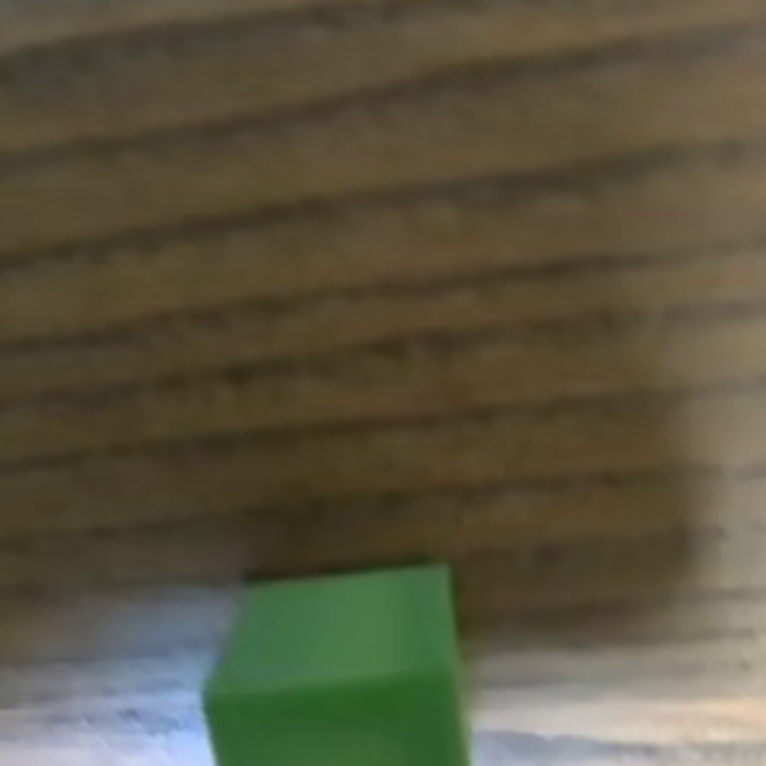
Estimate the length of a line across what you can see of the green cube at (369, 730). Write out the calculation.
True size ≈ 2.6 cm
Opposite edges: (212, 749), (461, 720)
Size in the image = √((461 − 212)² + (749 − 720)²) = 251 px
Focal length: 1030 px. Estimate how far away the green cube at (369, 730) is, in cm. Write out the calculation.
Distance from the camera = focal length × true size ÷ size in the image = 1030 × 2.6 ÷ 251 = 10.7 cm
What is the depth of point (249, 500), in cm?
12.8
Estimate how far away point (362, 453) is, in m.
0.126
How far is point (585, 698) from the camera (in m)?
0.136
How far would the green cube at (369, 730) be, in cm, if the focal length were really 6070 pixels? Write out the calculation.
Distance from the camera = focal length × true size ÷ size in the image = 6070 × 2.6 ÷ 251 = 62.9 cm
